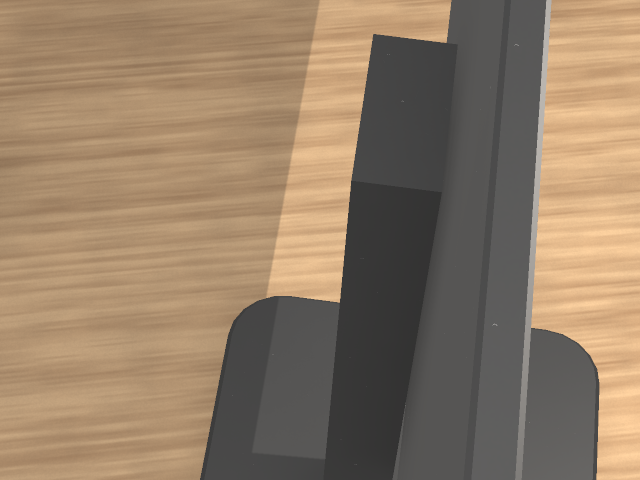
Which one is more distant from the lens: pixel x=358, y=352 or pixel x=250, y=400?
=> Pixel x=250, y=400
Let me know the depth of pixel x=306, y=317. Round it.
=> 0.73 m
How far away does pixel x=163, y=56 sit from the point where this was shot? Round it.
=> 0.83 m
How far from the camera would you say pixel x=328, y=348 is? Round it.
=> 0.72 m
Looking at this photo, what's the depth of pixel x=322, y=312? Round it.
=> 0.73 m
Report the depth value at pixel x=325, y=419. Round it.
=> 0.70 m
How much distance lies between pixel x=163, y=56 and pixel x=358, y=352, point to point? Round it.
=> 0.36 m
